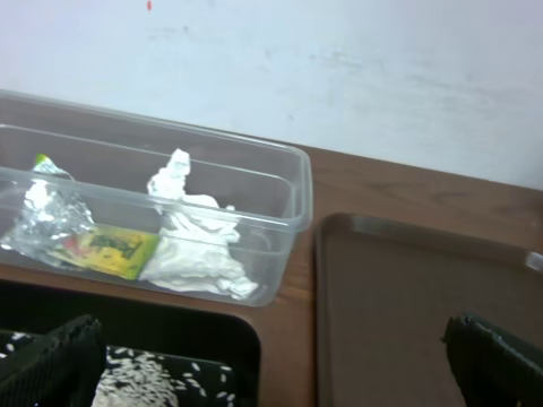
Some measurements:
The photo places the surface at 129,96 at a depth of 59.0 cm.
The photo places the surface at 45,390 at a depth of 7.3 cm.
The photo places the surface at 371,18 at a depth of 51.7 cm.
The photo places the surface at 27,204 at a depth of 25.5 cm.
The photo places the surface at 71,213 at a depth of 25.6 cm.
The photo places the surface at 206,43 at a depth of 54.3 cm.
